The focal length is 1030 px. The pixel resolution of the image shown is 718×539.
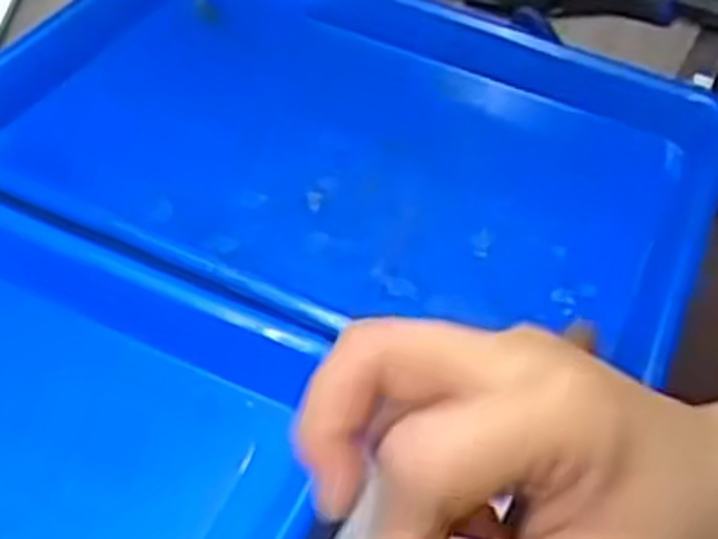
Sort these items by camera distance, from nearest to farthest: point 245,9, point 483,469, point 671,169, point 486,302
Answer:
point 483,469 → point 486,302 → point 671,169 → point 245,9

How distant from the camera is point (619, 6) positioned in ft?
2.090

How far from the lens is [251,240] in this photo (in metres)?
0.448

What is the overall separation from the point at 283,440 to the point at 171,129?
0.590ft

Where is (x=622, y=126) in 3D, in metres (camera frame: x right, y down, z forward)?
(0.136, -0.074, 0.542)

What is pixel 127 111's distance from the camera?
0.478 m

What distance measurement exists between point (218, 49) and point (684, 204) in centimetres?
25.3

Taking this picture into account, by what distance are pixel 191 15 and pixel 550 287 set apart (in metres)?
0.257

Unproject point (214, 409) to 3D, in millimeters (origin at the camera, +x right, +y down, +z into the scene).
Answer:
(-53, 52, 380)

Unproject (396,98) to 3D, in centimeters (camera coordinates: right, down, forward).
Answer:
(2.0, -9.1, 55.1)

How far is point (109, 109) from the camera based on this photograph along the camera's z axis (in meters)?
0.472

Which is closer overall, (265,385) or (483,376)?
(483,376)

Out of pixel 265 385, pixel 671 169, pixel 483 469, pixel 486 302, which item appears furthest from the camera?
pixel 671 169

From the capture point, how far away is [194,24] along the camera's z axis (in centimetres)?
56.4

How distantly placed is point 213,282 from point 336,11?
0.241 meters

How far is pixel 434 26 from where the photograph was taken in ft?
1.834

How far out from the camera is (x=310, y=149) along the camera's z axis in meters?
0.499

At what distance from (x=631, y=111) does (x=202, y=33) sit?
23.4 centimetres

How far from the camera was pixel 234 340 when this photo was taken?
1.254 ft

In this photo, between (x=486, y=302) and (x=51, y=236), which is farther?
(x=486, y=302)

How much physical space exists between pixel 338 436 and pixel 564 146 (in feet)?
1.093

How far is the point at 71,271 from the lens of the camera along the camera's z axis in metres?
0.392

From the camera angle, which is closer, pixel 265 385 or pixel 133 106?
pixel 265 385
